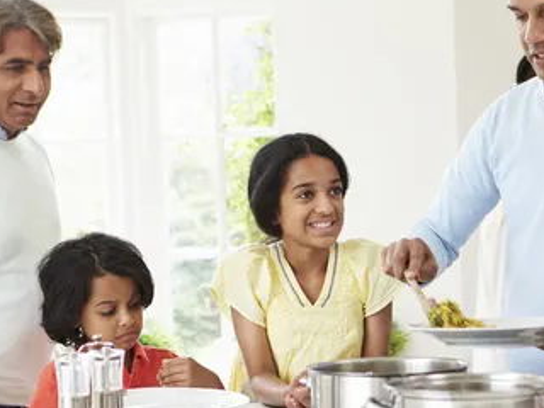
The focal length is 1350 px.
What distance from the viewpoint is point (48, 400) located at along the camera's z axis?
2.65 meters

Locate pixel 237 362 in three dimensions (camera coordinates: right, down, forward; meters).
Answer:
(-0.08, 0.36, 3.07)

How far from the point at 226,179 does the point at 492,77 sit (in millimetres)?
1452

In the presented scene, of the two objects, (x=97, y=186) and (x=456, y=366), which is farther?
(x=97, y=186)

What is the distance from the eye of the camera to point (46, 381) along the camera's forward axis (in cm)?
270

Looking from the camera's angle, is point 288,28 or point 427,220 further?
point 288,28

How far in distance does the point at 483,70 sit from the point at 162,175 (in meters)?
1.65

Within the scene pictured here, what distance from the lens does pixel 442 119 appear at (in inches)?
180

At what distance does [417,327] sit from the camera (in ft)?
6.74

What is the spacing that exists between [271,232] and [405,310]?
1.75 m

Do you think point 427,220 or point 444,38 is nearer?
point 427,220

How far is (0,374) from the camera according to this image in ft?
9.54

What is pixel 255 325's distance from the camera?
2863mm

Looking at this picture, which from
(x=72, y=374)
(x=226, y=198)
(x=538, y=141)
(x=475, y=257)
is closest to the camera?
(x=72, y=374)

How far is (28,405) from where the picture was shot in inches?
117

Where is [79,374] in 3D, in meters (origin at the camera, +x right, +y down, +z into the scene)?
(-0.26, 0.23, 1.86)

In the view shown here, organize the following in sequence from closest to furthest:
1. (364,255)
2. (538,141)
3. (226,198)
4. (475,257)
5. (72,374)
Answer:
(72,374), (538,141), (364,255), (475,257), (226,198)

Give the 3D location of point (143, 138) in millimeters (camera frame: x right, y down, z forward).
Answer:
(-527, -269, 5646)

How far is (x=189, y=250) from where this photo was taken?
222 inches

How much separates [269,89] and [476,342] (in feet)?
11.9

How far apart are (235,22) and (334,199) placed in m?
2.80

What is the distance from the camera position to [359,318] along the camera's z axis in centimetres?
290

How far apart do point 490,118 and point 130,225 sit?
3196mm
